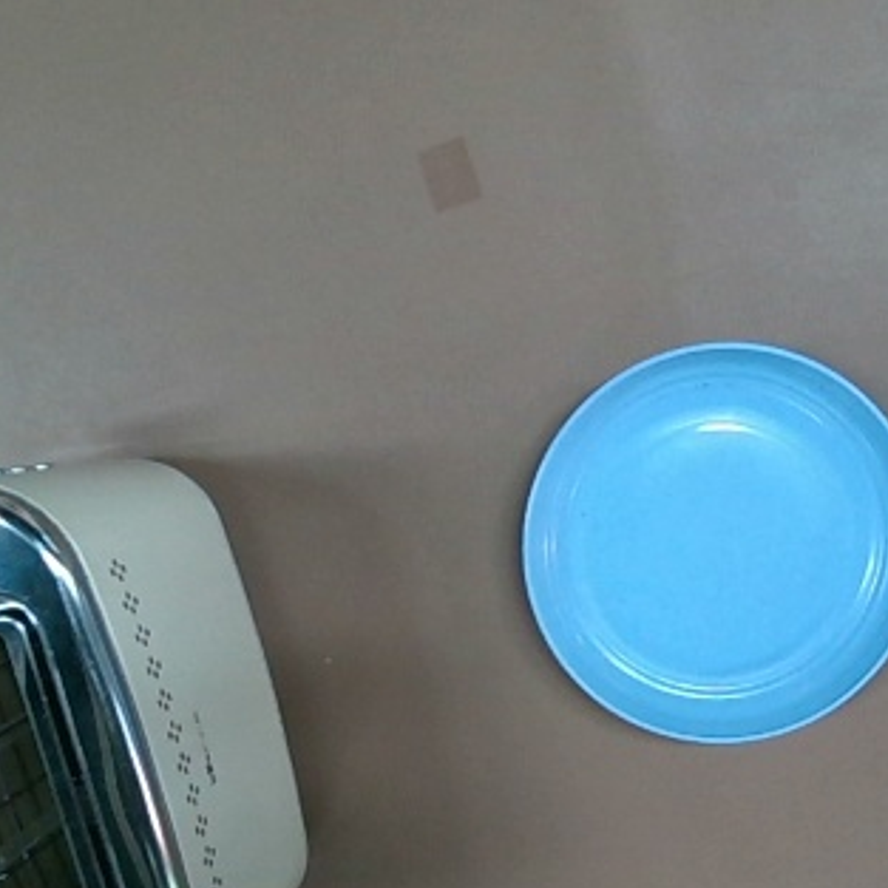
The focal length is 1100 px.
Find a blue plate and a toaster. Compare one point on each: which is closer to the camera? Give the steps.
Blue plate: pixel (724, 509), depth ≈ 55.4 cm
Toaster: pixel (43, 617), depth ≈ 38.6 cm
Comparison: 38.6 < 55.4
Closer: toaster
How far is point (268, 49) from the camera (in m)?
0.52
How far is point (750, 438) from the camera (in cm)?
54.7
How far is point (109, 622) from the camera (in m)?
0.40
